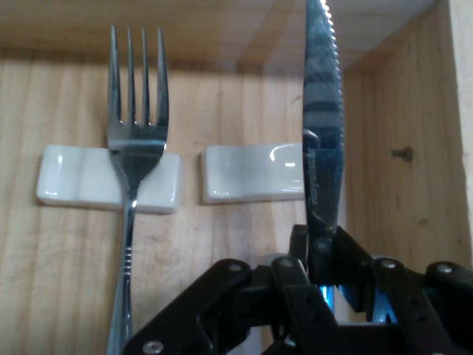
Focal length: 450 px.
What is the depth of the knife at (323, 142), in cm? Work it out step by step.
True size ≈ 1.4 cm
Endpoints: (303, 142), (343, 142)
Size in pixels = 343 - 303 = 40 px
Distance from the camera = focal length · true size / size in pixels = 450 · 1.4 / 40 = 15.8 cm
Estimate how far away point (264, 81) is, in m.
0.29
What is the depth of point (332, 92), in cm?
16.2
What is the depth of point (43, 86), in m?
0.27
